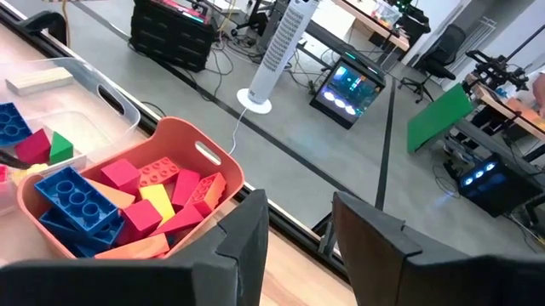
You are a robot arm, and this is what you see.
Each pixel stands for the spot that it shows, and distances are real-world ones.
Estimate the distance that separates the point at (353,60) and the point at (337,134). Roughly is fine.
Around 72 cm.
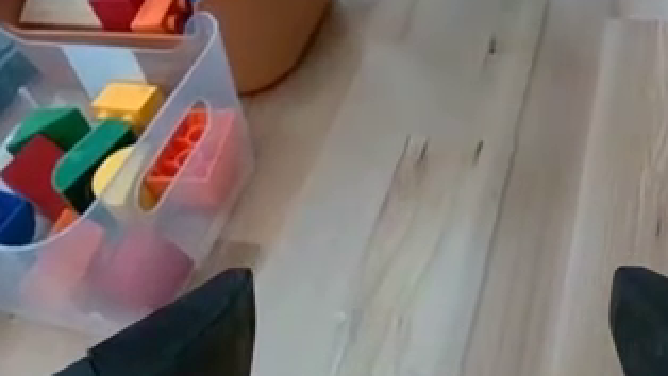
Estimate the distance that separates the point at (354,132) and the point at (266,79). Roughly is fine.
Around 7 cm.
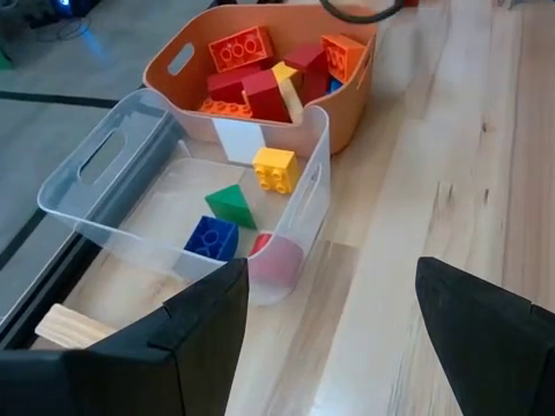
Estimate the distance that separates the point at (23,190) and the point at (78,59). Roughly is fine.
Around 120 cm.
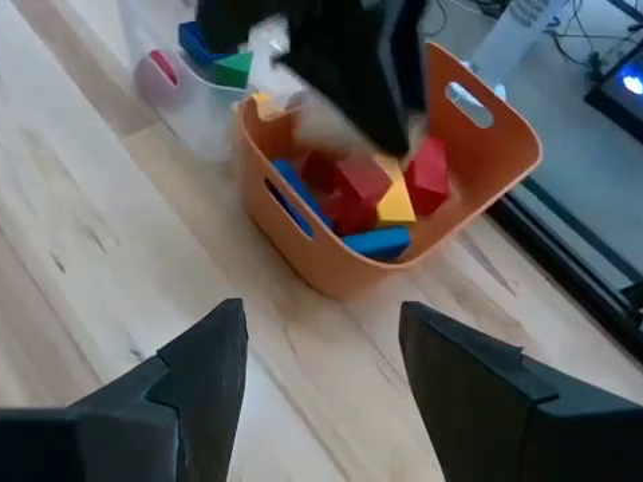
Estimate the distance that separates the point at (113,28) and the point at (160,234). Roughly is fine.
Around 22 cm.
